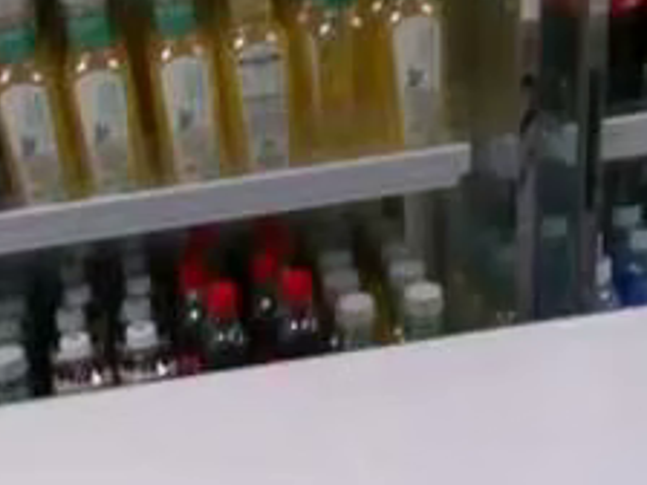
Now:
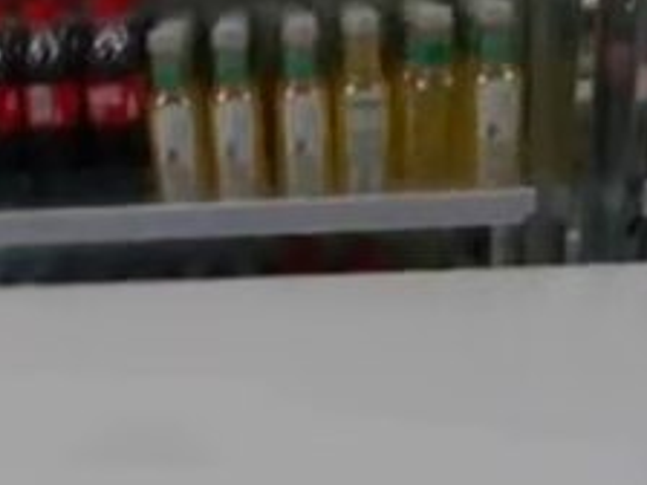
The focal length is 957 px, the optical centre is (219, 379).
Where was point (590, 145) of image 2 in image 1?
[537, 87]
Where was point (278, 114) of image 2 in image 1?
[154, 81]
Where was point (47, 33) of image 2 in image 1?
out of view
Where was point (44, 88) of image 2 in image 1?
out of view
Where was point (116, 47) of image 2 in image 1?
out of view
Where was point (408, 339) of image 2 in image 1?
out of view
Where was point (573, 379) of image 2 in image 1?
out of view
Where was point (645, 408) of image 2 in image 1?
out of view
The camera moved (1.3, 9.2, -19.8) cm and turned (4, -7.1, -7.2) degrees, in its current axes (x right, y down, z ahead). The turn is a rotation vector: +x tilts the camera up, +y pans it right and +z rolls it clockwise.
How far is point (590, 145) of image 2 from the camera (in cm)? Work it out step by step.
Same point in image 1: (537, 87)
Lens distortion: small
Corrected for the turn = (537, 87) rotated by (-4, 7.1, 7.2) degrees = (700, 196)
Parallax in x = 700 - 590 = 110 px
Pixels from centre = 700 - 219 = 481 px
Depth = (focal length * move right - pixels from centre * move ahead) / parallax = (957 * 1.3 - 481 * (-19.8)) / 110 = (1244.1 - (-9523.8)) / 110 = 10767.9 / 110 = 97.9 cm
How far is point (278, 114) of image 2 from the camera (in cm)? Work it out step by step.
Same point in image 1: (154, 81)
Lens distortion: small
Corrected for the turn = (154, 81) rotated by (-4, 7.1, 7.2) degrees = (306, 154)
Parallax in y = 154 - 114 = 40 px
Pixels from centre = 154 - 379 = -225 px
Depth = (focal length * move down - pixels from centre * move ahead) / parallax = (957 * 9.2 - (-225) * (-19.8)) / 40 = (8804.4 - 4455) / 40 = 4349.4 / 40 = 108.7 cm
